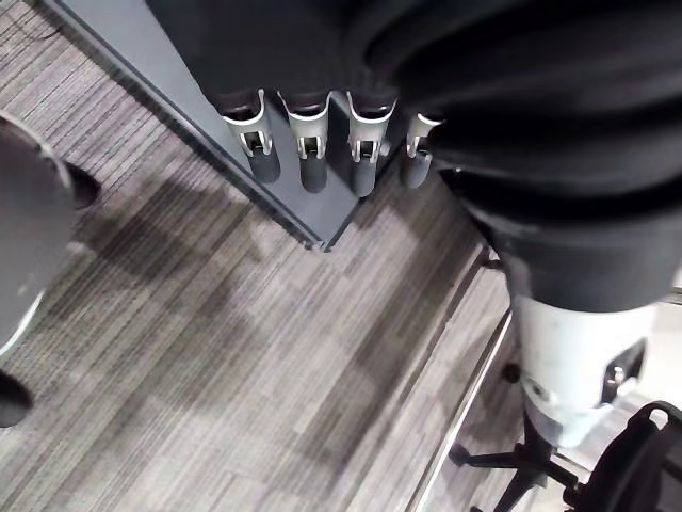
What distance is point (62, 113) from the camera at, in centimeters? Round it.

47 cm

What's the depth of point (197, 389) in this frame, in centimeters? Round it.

60 cm

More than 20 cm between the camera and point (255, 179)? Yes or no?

yes

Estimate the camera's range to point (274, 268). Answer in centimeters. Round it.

64 cm

